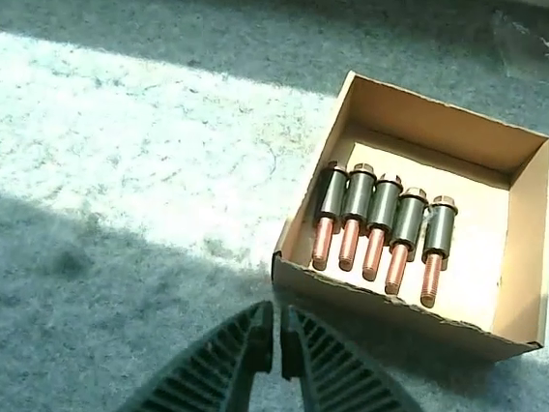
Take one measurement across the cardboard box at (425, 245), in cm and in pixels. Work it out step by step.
Actual size ≈ 15.9 cm
Opposite edges: (399, 326), (470, 112)
Apparent size = √((470 - 399)² + (326 - 112)²) = 225 px
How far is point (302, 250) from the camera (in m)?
0.296
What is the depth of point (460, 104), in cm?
37.4
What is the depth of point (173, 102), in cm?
34.3
